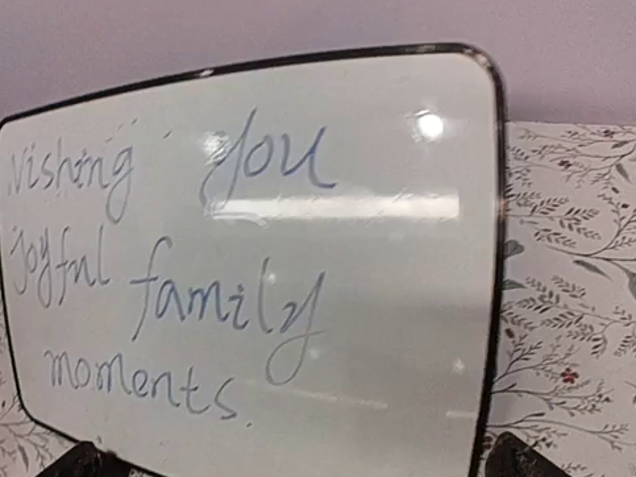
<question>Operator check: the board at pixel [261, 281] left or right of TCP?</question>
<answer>left</answer>
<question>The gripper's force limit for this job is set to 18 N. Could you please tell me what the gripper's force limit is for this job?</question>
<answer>The gripper's force limit is 18 N.</answer>
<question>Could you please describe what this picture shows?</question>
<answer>A black-edged whiteboard with a handwritten message wishing joyful family moments stands in front of a surface with a leafy floral pattern, with a plain pale area above.</answer>
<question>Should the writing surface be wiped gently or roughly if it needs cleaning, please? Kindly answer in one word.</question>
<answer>Gently</answer>
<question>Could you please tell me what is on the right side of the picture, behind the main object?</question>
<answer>It is a white surface with a pattern of leafy branches and small red flowers.</answer>
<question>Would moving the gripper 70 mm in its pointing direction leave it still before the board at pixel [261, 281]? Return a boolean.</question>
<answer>true</answer>
